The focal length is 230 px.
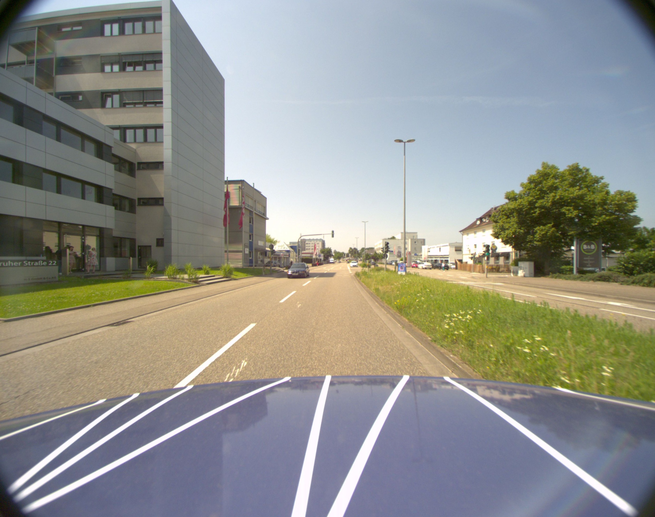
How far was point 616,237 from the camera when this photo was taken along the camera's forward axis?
17.8 metres

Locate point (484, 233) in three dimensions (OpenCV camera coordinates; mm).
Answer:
(33266, -5966, 49049)

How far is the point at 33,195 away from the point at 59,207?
1.27 metres

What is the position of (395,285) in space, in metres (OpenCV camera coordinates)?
(3.04, 1.11, 10.46)

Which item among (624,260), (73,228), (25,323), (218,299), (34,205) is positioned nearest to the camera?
(25,323)

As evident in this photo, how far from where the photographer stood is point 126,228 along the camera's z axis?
20078 millimetres

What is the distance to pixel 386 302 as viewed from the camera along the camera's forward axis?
7723 millimetres

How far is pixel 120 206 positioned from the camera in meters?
19.9

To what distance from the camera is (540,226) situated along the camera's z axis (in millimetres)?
22347

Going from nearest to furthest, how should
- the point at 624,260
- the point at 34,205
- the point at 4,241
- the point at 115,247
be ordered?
the point at 4,241, the point at 34,205, the point at 624,260, the point at 115,247

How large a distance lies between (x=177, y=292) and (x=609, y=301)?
19.8m

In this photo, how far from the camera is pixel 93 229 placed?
17.4 meters

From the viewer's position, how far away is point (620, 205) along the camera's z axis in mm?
16729

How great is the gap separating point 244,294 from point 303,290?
3029 millimetres

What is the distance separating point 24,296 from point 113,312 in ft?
14.1

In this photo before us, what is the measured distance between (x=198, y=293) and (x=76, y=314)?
4.62 metres

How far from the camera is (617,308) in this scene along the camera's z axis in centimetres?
865

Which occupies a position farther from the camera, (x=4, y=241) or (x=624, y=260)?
(x=624, y=260)

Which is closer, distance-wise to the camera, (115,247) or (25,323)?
(25,323)

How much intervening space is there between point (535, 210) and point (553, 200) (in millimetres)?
4256

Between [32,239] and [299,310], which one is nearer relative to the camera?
[299,310]

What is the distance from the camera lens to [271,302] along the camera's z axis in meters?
9.22

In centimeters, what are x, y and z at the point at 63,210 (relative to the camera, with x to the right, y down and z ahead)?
(-1695, -323, 1469)
